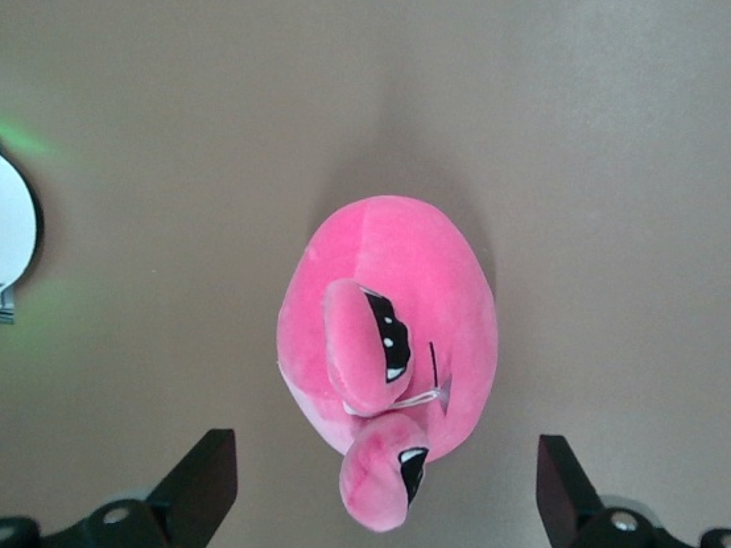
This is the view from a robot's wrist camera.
- hand-frame displacement to the pink toy located at (385, 359): Left 0.5 cm; up 1.5 cm; forward 7.6 cm
